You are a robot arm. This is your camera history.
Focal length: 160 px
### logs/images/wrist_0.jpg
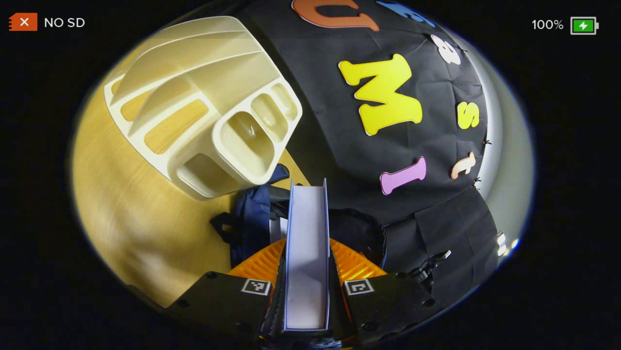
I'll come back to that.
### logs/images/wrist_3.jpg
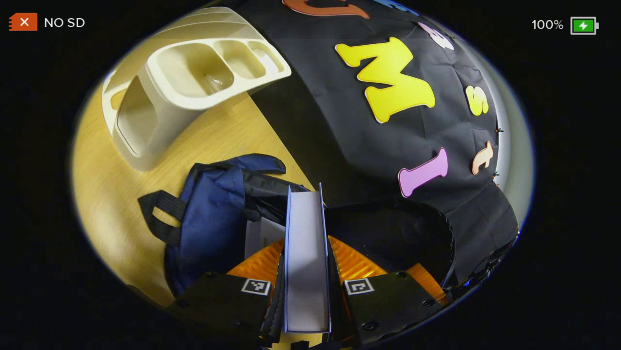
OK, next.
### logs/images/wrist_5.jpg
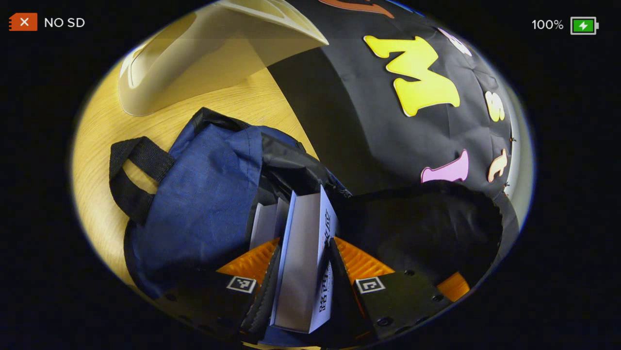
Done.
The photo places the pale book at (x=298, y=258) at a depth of 107 mm.
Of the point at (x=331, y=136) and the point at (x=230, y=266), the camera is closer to the point at (x=230, y=266).
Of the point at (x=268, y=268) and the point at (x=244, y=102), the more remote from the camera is the point at (x=244, y=102).
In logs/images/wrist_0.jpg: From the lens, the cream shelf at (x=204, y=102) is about 256 mm away.
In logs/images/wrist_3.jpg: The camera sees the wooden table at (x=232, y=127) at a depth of 335 mm.
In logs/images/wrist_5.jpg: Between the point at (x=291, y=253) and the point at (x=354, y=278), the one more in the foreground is the point at (x=354, y=278).
